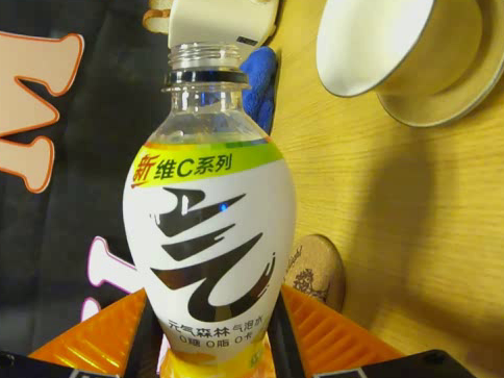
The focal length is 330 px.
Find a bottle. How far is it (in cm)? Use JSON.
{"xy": [210, 197], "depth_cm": 8.7}
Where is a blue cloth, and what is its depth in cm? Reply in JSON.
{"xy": [261, 64], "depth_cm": 37.6}
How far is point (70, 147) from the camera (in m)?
0.645
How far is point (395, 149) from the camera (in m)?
0.162
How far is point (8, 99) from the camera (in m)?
0.625
